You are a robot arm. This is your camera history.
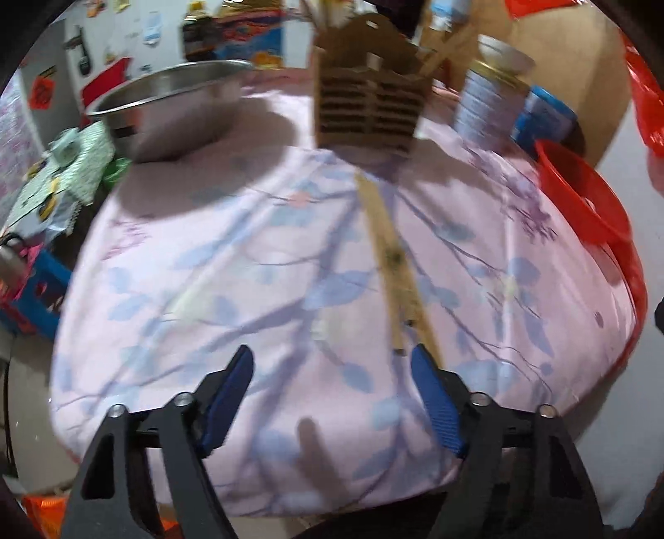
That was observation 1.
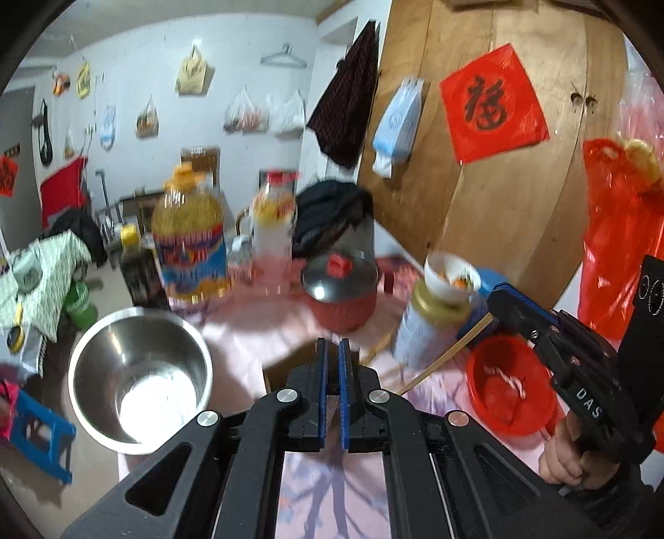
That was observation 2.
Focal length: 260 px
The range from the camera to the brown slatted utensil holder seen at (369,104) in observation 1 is 26 cm.
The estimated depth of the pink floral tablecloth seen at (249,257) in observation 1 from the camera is 21 cm.
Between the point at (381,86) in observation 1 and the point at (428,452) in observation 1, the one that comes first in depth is the point at (428,452) in observation 1.
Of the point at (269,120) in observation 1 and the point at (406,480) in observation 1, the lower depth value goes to the point at (406,480) in observation 1.
